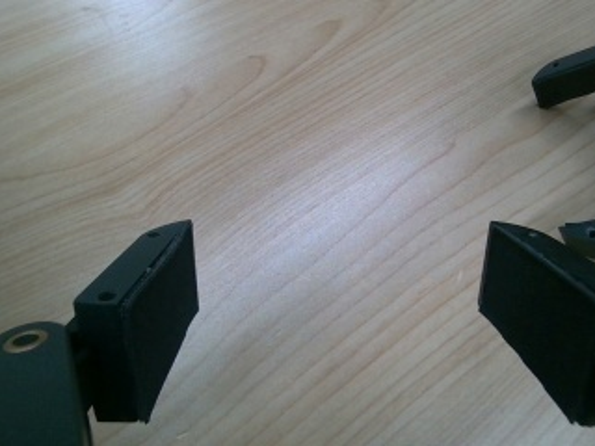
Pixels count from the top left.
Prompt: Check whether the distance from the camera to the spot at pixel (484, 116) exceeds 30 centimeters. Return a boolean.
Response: false

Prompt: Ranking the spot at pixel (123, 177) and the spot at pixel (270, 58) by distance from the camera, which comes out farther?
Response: For the spot at pixel (123, 177) versus the spot at pixel (270, 58), the deeper object is the spot at pixel (270, 58).

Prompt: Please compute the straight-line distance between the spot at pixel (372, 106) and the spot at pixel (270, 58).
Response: Going straight from the spot at pixel (372, 106) to the spot at pixel (270, 58) covers 5.8 centimeters.

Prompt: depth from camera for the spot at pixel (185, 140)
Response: The camera sees the spot at pixel (185, 140) at a depth of 18.4 centimeters.

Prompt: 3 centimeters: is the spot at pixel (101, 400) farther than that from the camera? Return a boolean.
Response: true

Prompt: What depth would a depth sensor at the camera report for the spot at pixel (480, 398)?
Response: From the lens, the spot at pixel (480, 398) is about 14.8 centimeters away.

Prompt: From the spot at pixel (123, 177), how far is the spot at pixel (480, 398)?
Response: As the crow flies, the spot at pixel (123, 177) to the spot at pixel (480, 398) is 16.9 centimeters.

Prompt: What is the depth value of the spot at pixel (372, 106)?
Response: The z-distance from the camera to the spot at pixel (372, 106) is 19.9 centimeters.

